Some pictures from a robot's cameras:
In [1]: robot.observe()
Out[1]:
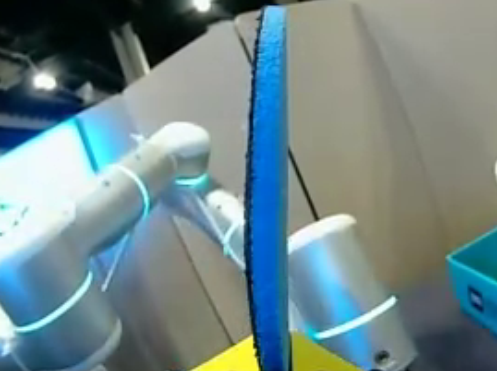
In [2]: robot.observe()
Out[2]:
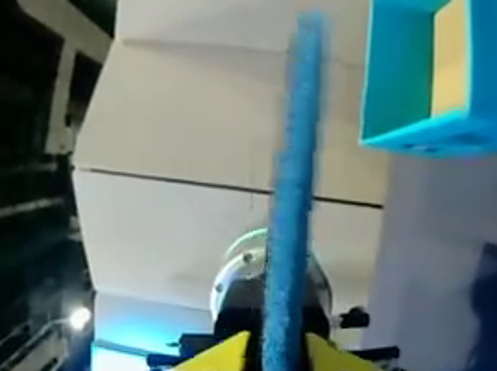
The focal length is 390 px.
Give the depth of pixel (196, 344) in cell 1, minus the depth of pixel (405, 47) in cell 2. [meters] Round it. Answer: 1.5 metres
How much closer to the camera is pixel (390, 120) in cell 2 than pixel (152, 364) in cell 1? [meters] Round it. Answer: 1.4 metres
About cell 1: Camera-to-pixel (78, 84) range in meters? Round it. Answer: 5.4 metres
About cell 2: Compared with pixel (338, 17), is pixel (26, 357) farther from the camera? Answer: yes
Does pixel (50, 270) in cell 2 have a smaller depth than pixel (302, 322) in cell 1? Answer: no
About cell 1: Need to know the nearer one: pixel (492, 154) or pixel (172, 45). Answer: pixel (492, 154)
